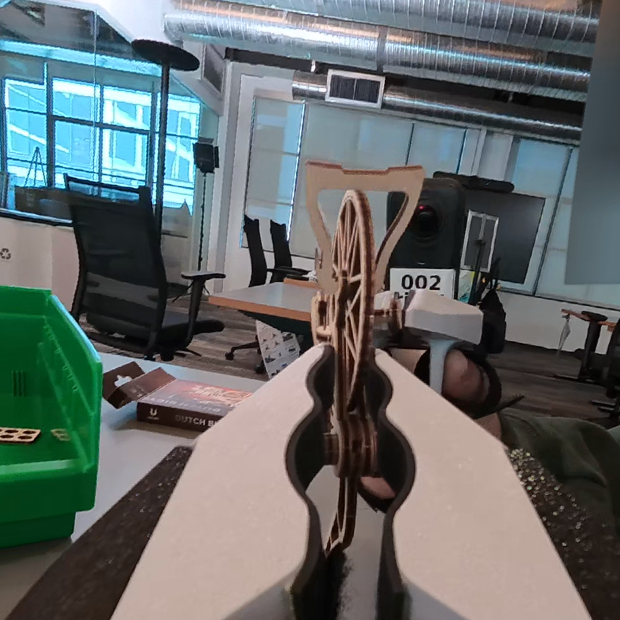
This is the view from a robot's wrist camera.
From the lens, the surface at (449, 478) is about 0.08 m away.
In the comparison between the wooden wheel assembly at (349, 317) and the surface at (207, 394), the closer to the camera is the wooden wheel assembly at (349, 317).
Looking through the camera, the surface at (371, 486) is about 0.23 m away.
The range from the camera to the surface at (319, 555) is 0.07 m.
Depth-wise, of the surface at (362, 528) and the surface at (252, 423), the nearer is the surface at (252, 423).
From the viewpoint of this photo, the surface at (370, 337) is 0.13 m away.
The surface at (252, 423) and the wooden wheel assembly at (349, 317) sit about 0.05 m from each other.
